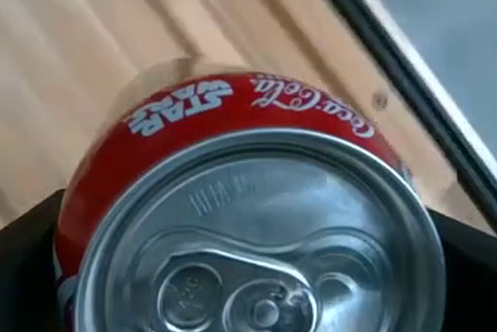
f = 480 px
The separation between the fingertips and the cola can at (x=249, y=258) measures 4.0 cm.
